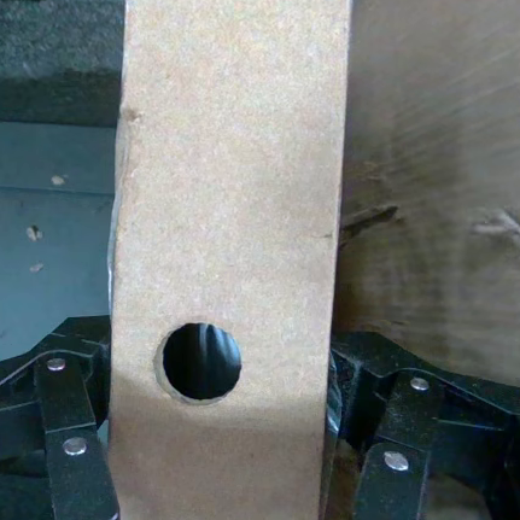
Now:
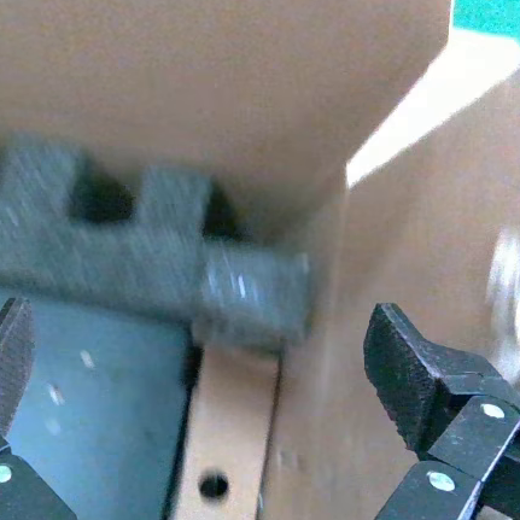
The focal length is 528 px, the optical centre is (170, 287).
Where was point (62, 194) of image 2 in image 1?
out of view
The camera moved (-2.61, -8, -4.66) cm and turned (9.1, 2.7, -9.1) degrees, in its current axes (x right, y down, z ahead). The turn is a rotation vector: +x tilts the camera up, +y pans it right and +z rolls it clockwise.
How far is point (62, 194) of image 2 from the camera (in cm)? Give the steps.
Same point in image 1: out of view, so can't triangulate
Depth ≈ 29.7 cm
